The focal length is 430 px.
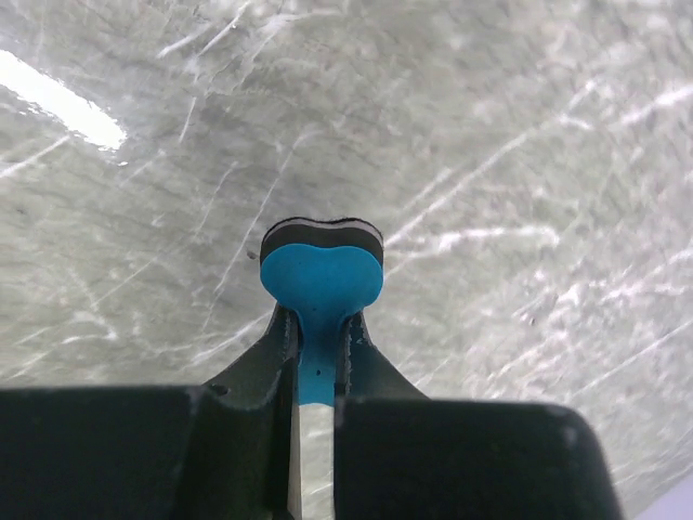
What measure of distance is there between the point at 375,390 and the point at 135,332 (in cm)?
18.4

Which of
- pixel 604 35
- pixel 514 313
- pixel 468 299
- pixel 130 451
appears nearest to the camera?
pixel 130 451

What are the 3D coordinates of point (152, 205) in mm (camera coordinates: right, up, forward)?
(-88, 26, 193)

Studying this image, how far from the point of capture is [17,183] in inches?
6.77

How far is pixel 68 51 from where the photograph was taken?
156mm

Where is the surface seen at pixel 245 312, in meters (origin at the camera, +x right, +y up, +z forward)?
(-0.056, -0.028, 0.239)

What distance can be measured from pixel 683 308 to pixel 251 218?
41.1cm

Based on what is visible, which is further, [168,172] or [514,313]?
[514,313]

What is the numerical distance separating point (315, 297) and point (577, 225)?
24.1 centimetres

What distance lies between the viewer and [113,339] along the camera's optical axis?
0.221 meters

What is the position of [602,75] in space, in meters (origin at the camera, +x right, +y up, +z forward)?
(0.145, 0.105, 0.235)

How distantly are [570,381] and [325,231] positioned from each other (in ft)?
1.203

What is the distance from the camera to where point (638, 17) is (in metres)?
0.224

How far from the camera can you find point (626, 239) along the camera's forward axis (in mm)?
315

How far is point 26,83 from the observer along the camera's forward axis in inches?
6.17

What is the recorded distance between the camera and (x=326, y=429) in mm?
314

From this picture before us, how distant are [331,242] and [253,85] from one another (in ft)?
0.331

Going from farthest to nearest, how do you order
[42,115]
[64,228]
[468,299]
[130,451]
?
1. [468,299]
2. [64,228]
3. [42,115]
4. [130,451]

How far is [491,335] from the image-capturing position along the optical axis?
319mm

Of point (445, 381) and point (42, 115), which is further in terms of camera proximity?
point (445, 381)

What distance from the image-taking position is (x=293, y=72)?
0.604ft

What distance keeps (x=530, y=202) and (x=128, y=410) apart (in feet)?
0.893

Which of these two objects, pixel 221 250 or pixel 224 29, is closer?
pixel 224 29
